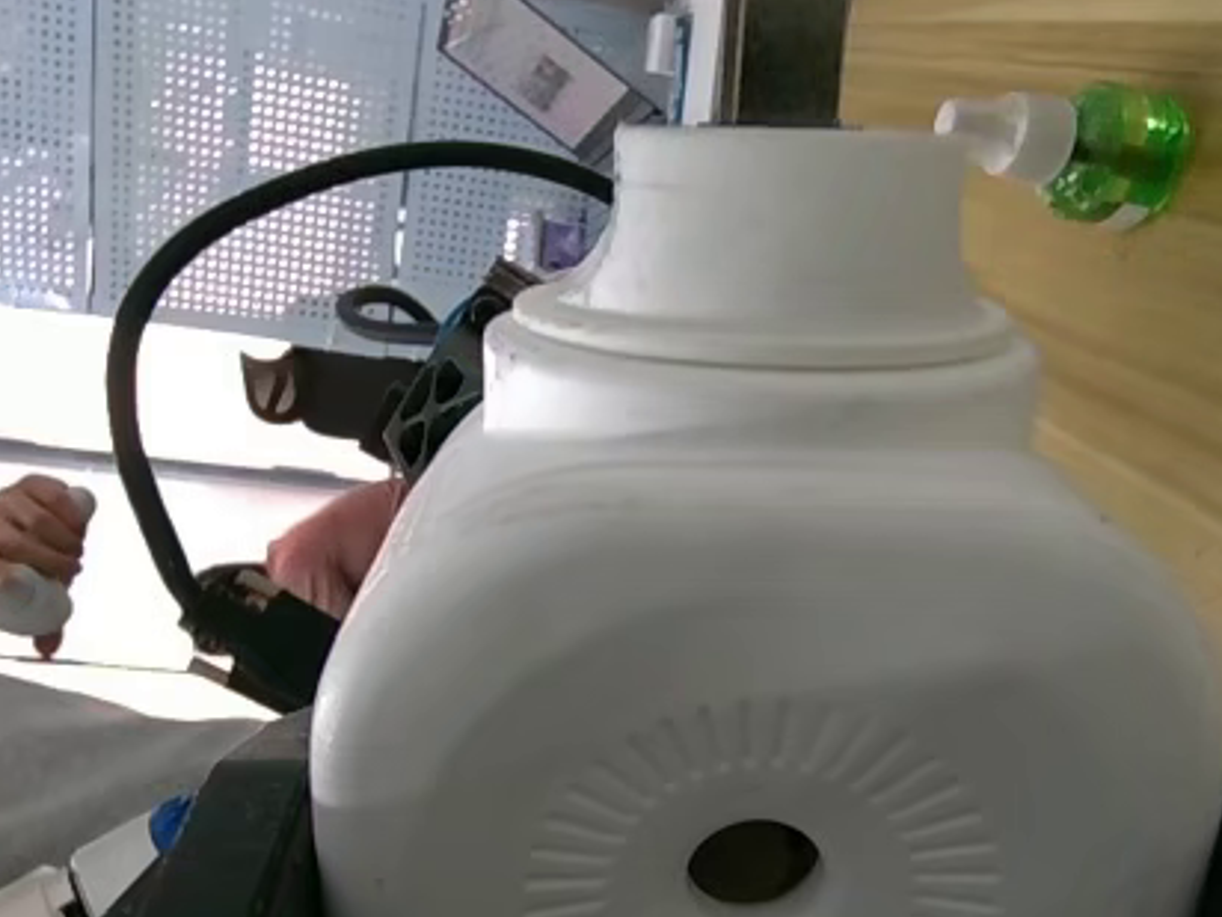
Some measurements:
object width the white cap at pixel 1018,135: 2.6 cm
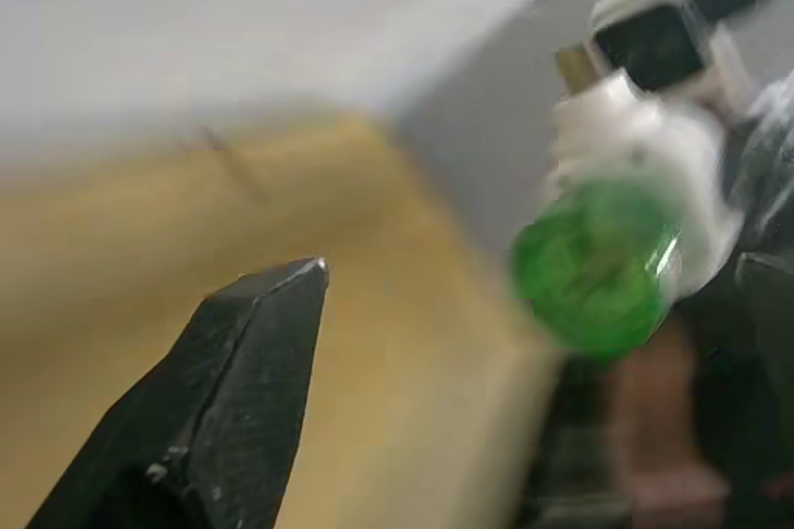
object width the green translucent liquid bottle at pixel 596,263: 4.8 cm
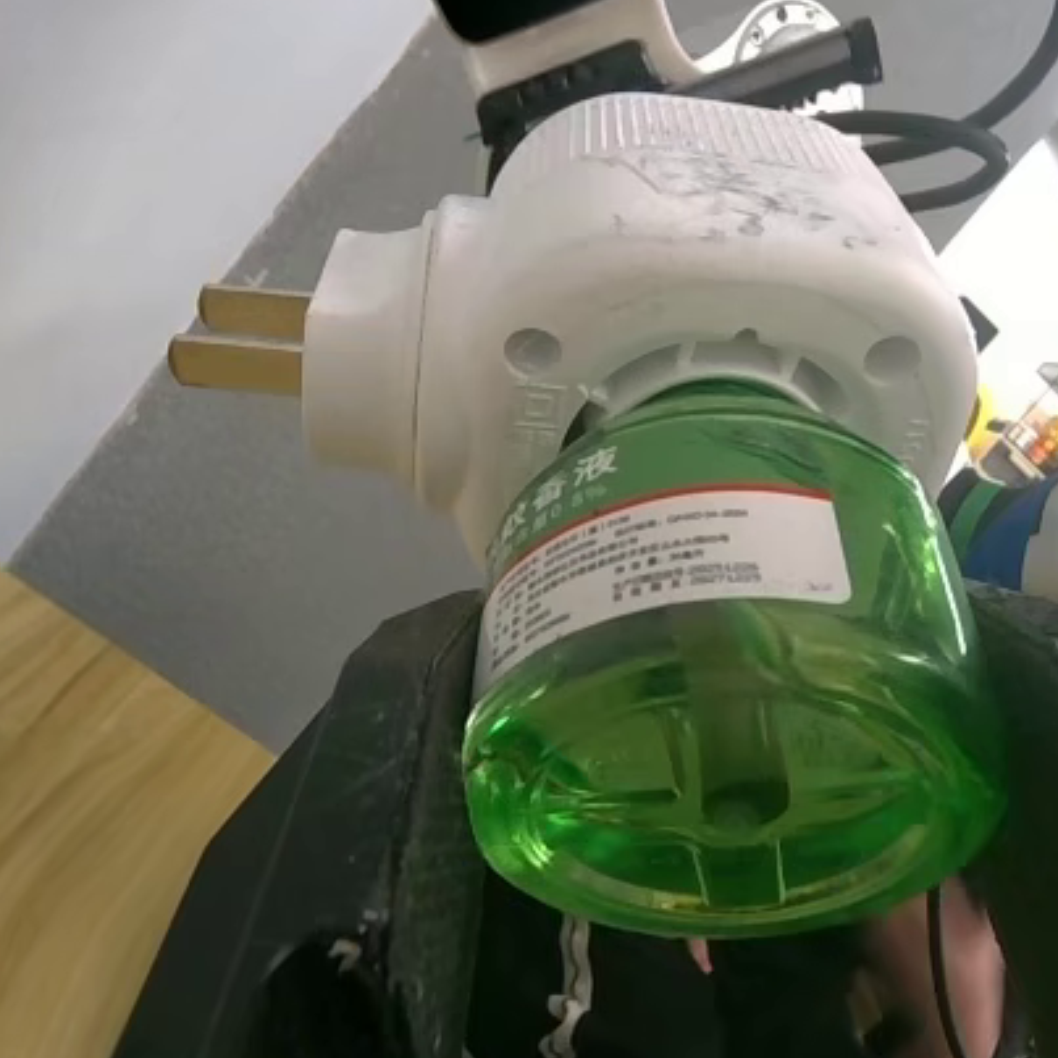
object width the green bottle at pixel 731,733: 3.8 cm
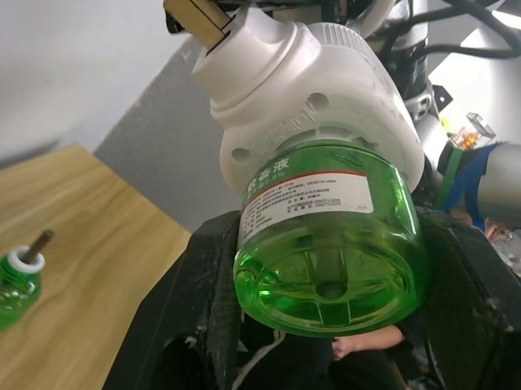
object width the green liquid bottle at pixel 330,262: 3.7 cm
